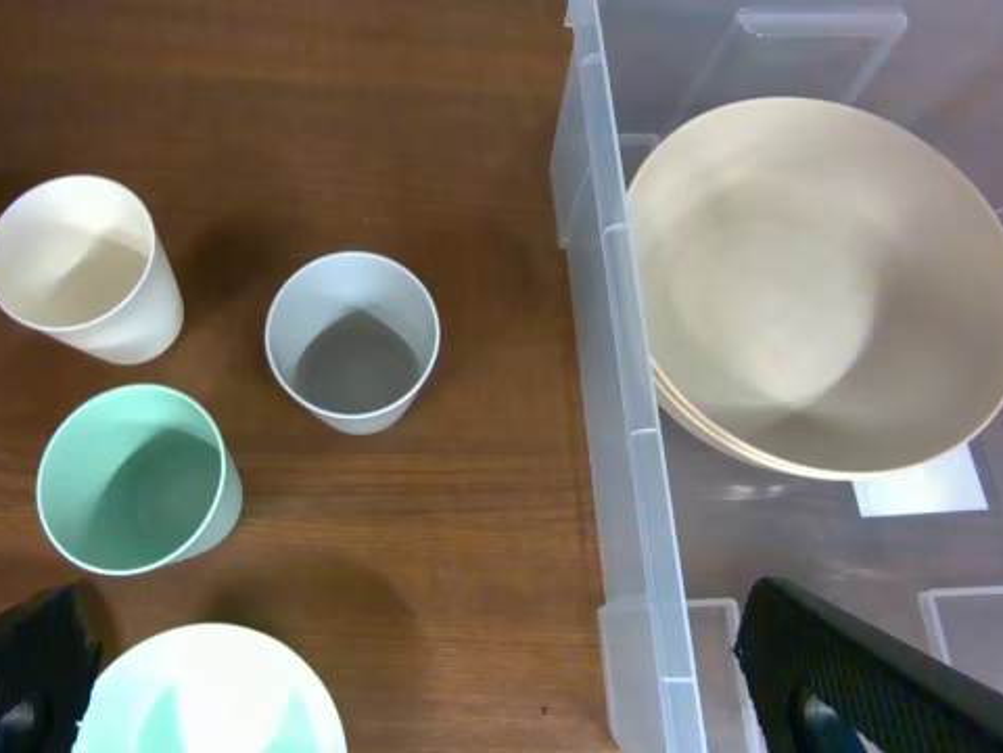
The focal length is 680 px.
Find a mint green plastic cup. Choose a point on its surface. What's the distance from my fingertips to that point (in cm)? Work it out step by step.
Where the fingertips would meet: pixel (418, 618), depth ≈ 9.5 cm
Mint green plastic cup: pixel (136, 477), depth ≈ 34.6 cm
Forward = object depth − fingertip depth = 34.6 − 9.5 = 25.1 cm
Right of the fingertips ≈ -14.7 cm
Down from the fingertips ≈ 1.7 cm
Total distance = √(forward² + right² + down²) = √(25.1² + (-14.7)² + 1.7²) = 29.1 cm
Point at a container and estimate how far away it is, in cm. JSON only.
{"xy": [968, 70], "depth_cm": 37.2}
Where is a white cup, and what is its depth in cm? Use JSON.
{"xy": [80, 281], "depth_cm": 35.8}
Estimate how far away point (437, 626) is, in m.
0.34
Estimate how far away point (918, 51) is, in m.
0.36
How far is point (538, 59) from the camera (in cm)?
45.3
